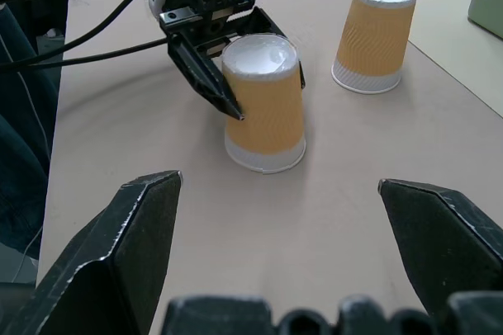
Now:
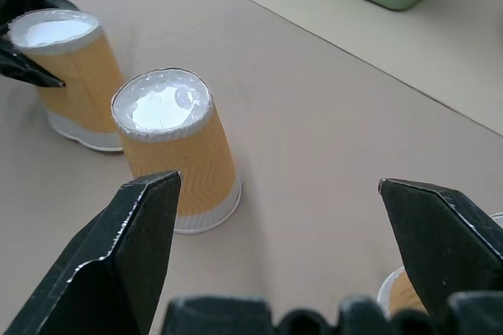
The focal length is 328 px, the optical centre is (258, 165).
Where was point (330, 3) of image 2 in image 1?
out of view
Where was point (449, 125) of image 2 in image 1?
out of view
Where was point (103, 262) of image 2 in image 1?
on the gripper
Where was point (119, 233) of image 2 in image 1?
on the gripper
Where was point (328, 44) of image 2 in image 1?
out of view
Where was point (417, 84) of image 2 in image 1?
out of view
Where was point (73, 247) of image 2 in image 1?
on the gripper
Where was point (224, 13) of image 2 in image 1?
[419, 77]
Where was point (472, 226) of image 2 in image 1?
on the gripper
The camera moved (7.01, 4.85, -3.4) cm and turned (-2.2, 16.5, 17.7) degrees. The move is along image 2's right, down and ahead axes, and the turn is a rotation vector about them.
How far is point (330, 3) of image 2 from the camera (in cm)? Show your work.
Match in image 1: out of view, so can't triangulate
Estimated depth: about 40.1 cm
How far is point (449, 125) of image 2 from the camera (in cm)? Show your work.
Match in image 1: out of view, so can't triangulate
Estimated depth: about 26.8 cm
